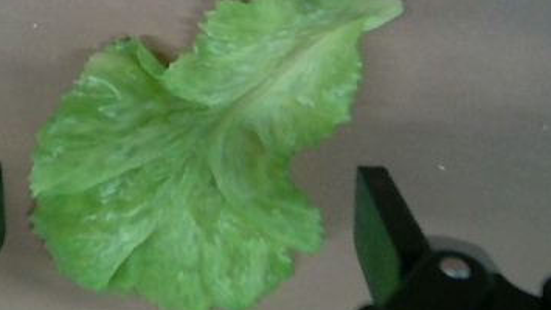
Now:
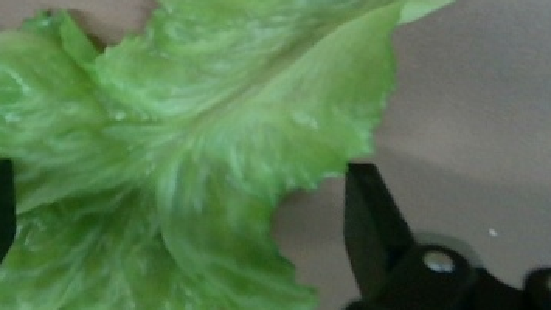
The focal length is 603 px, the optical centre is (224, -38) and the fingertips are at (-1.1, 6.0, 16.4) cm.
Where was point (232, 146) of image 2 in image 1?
[258, 121]
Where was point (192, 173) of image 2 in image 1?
[232, 141]
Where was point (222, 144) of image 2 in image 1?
[252, 121]
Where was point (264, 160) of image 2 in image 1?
[280, 129]
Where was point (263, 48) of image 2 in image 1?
[274, 54]
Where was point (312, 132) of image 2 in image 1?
[311, 109]
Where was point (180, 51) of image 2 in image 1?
[218, 61]
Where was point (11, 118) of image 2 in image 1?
[110, 115]
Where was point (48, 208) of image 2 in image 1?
[135, 171]
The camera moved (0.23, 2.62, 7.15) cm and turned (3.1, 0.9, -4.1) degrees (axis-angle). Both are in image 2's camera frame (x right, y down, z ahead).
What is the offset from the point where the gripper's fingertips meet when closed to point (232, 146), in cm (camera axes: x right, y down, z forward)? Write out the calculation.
In image 1: (258, 121)
Lens distortion: small
With the camera's turn undone = (258, 121) rotated by (-3.1, -0.9, 4.1) degrees = (236, 158)
Parallax in y = 158 − 146 = 12 px
Pixels from centre = 158 − (-38) = 196 px
Depth = (focal length × move down − pixels from centre × move ahead) / parallax = (603 × 2.62 − 196 × 7.15) / 12 = (1579.86 − 1401.4) / 12 = 178.46 / 12 = 14.9 cm
Right of the camera = (x − centre x) × depth / focal length = (232 − 224) × 14.9 / 603 = 0.2 cm
Down from the camera = (y − centre y) × depth / focal length = (146 − (-38)) × 14.9 / 603 = 4.5 cm
From the fingertips = (right, down, depth) − fingertips = (0.2, 4.5, 14.9) − (-1.1, 6.0, 16.4) = (1.3, -1.5, -1.5) cm
If I closed now, would that point be between the fingertips? maybe
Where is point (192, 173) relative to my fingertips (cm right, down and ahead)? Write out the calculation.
In image 1: (232, 141)
Lens distortion: small
With the camera's turn undone = (232, 141) rotated by (-3.1, -0.9, 4.1) degrees = (208, 177)
Parallax in x = 208 − 192 = 16 px
Pixels from centre = 208 − 224 = -16 px
Depth = (focal length × move right − pixels from centre × move ahead) / parallax = (603 × 0.23 − (-16) × 7.15) / 16 = (138.69 − (-114.4)) / 16 = 253.09 / 16 = 15.8 cm
Right of the camera = (x − centre x) × depth / focal length = (192 − 224) × 15.8 / 603 = -0.8 cm
Down from the camera = (y − centre y) × depth / focal length = (173 − (-38)) × 15.8 / 603 = 5.5 cm
From the fingertips = (right, down, depth) − fingertips = (-0.8, 5.5, 15.8) − (-1.1, 6.0, 16.4) = (0.3, -0.5, -0.6) cm
If I closed now, would that point be between the fingertips? yes
